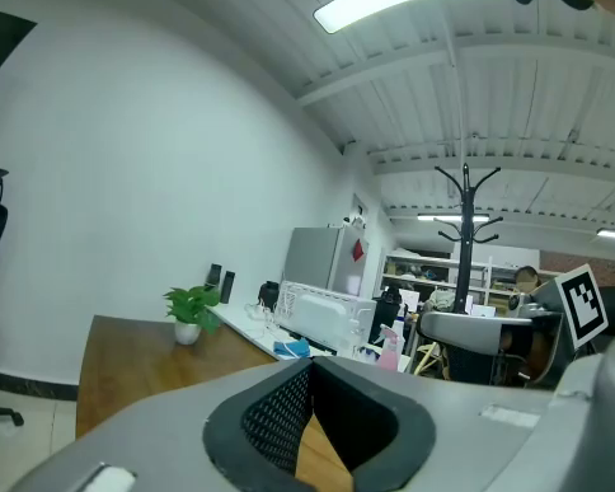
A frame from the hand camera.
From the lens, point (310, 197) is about 1.83 m away.
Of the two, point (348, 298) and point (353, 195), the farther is point (353, 195).
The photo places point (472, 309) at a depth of 2.25 m.
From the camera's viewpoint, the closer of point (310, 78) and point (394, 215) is point (310, 78).
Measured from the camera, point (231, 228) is 1.23 m away.
